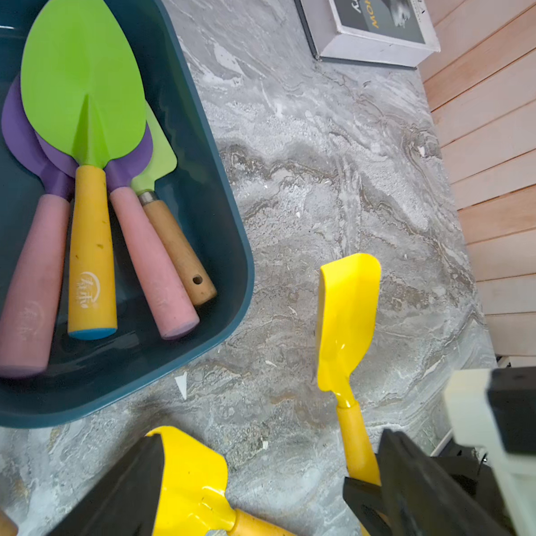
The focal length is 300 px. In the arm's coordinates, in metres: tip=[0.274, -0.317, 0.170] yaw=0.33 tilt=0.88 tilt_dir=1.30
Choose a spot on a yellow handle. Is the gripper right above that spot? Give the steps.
Yellow handle: at (93, 259)
Going straight down, the gripper lands at: (153, 388)
Gap right in the picture ≈ -0.049 m
Gap up in the picture ≈ 0.076 m
Picture right, in the arm's axes = (cos(yaw), sin(yaw)) = (cos(0.33), sin(0.33)) = (0.946, 0.324)
Picture up, in the arm's axes = (-sin(yaw), cos(yaw)) = (-0.324, 0.946)
Move = gap right * picture right + gap up * picture up = -0.049 * (0.946, 0.324) + 0.076 * (-0.324, 0.946) = (-0.071, 0.056) m
Goal = tip + move = (0.274, -0.317) + (-0.071, 0.056) = (0.203, -0.261) m
Length of the move = sqrt((-0.071)^2 + 0.056^2) = 0.090 m
Lined up (within 0.02 m)? 0.090 >= 0.02, so no
